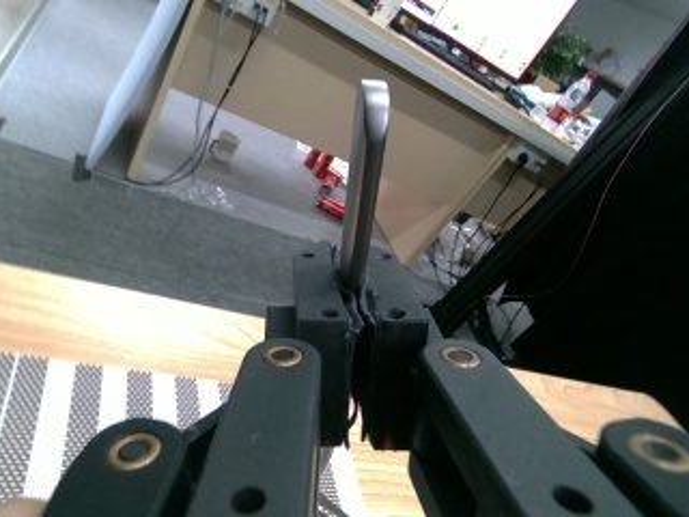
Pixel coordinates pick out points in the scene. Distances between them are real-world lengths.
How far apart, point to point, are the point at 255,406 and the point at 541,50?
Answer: 6.9 ft
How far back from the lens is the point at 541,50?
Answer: 6.0 ft
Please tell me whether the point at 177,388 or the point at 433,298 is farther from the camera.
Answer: The point at 433,298
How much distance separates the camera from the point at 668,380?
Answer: 3.9 ft
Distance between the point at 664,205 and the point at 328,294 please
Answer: 4.8 ft
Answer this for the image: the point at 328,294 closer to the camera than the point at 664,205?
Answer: Yep
